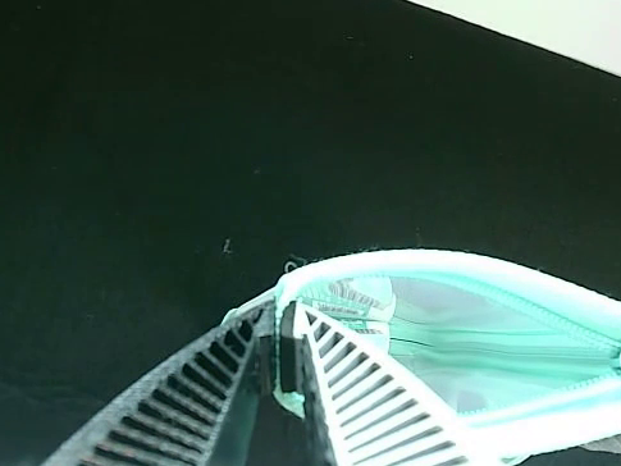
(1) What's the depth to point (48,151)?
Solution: 272 millimetres
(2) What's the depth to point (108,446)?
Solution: 82 millimetres
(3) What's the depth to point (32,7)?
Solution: 277 millimetres
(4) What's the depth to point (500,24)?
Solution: 330 millimetres
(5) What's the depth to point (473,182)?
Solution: 317 millimetres
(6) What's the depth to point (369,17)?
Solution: 313 millimetres
